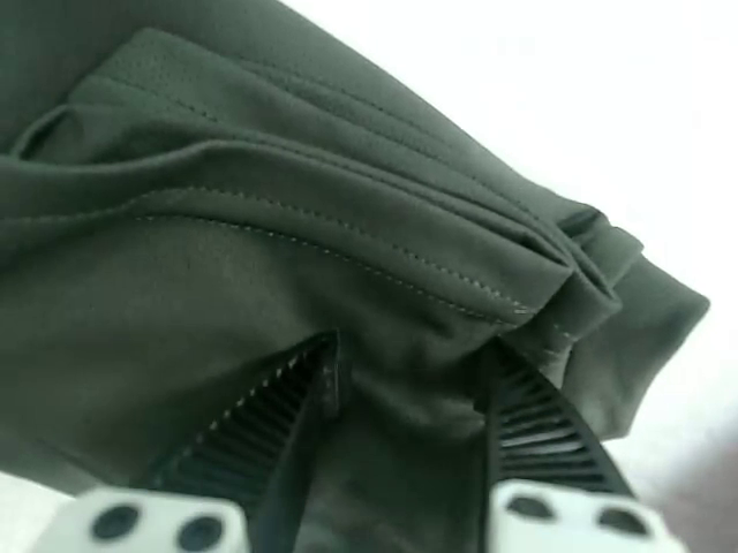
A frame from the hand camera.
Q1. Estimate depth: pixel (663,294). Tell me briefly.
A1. It's about 13.0 centimetres away.

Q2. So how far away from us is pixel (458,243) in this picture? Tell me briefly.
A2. 12.0 centimetres.

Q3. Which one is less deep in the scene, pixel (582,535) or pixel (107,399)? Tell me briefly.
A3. I'd say pixel (582,535).

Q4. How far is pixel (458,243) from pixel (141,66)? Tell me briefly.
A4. That's roughly 8.2 centimetres.

